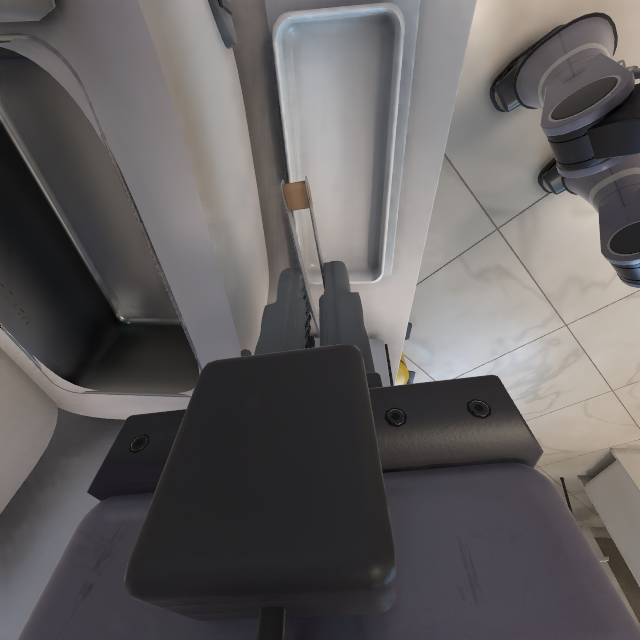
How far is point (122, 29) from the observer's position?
0.327 ft

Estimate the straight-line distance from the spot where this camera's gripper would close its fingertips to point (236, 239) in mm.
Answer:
61

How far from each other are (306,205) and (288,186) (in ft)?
0.034

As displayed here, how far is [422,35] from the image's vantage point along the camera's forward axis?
0.203 meters

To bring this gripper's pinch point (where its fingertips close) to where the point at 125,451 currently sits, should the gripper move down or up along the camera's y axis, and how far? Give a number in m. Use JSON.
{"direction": "down", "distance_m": 0.048}

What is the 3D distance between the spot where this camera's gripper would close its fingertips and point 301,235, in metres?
0.142

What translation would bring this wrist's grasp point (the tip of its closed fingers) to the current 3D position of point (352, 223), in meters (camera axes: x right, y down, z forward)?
(0.032, -0.073, 0.124)

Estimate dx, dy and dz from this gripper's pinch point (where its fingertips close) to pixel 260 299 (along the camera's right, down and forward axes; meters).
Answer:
(-0.047, 0.000, 0.090)

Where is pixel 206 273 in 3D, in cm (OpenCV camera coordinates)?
(-6.0, -2.4, 15.9)

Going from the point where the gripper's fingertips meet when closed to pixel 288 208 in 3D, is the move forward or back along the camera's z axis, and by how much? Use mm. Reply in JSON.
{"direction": "back", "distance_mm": 29}

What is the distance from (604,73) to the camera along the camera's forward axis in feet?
1.522

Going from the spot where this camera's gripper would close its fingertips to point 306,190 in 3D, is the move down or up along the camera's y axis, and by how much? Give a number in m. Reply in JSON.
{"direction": "up", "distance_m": 0.035}

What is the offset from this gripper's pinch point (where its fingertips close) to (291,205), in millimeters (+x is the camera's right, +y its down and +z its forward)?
(-10, -31, -30)

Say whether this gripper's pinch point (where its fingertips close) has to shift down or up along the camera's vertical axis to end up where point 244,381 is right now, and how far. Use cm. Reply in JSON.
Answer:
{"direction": "down", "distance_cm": 2.8}

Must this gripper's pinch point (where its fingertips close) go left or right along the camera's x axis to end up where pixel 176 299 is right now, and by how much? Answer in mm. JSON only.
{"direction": "left", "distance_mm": 80}

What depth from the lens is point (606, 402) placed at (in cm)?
158.7

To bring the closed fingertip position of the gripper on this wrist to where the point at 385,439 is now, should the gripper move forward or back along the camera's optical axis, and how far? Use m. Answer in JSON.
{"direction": "back", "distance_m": 0.094}

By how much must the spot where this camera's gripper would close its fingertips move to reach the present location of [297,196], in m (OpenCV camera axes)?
(-0.008, -0.034, -0.032)
